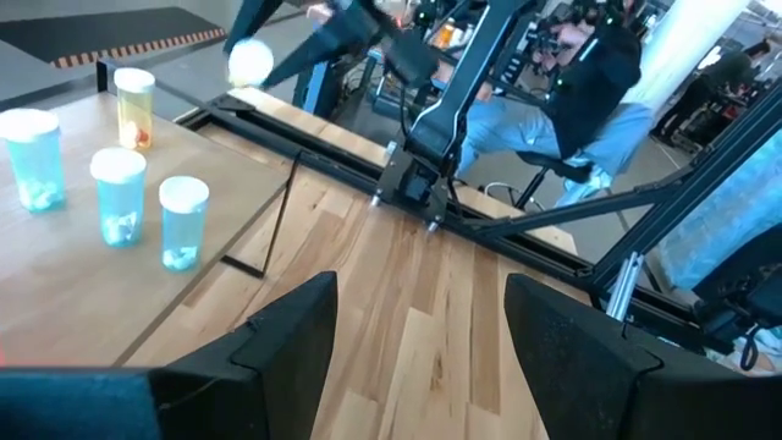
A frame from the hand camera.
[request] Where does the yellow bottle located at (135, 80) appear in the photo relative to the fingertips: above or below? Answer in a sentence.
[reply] In the photo, the yellow bottle located at (135, 80) is above the fingertips.
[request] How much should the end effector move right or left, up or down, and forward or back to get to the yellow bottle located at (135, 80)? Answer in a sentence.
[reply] Travel 21.2 centimetres left, 5.6 centimetres up and 22.7 centimetres forward.
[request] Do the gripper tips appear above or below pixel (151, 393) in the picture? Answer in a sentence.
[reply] The gripper tips appear above pixel (151, 393) in the picture.
